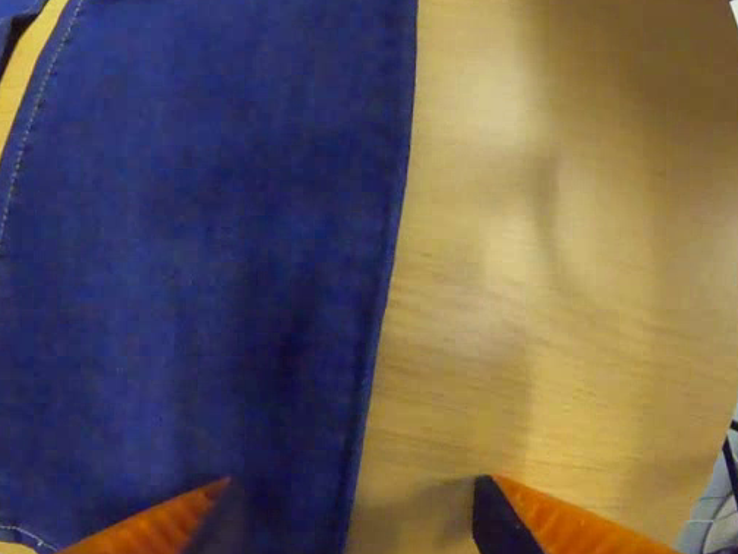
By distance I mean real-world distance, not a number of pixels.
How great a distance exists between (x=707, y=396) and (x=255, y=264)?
16.2 cm

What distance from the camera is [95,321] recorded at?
0.129m

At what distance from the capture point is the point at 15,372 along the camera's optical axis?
127 millimetres

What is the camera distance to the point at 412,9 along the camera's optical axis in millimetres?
130

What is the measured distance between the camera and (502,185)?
0.133 m

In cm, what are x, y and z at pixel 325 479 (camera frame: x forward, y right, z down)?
(12.9, -1.3, 6.9)

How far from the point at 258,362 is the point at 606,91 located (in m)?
0.150

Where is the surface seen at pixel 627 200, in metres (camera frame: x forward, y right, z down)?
(0.133, 0.083, -0.028)

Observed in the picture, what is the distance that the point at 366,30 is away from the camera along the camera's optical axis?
130 mm

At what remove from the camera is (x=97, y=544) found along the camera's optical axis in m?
0.081

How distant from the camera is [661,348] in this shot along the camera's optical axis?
13.2 centimetres

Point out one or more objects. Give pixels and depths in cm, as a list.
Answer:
- wooden table (567, 186): 13.3 cm

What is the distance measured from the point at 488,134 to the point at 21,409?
18.9cm

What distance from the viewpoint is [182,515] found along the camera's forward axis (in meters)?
0.104

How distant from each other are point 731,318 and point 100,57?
252 millimetres
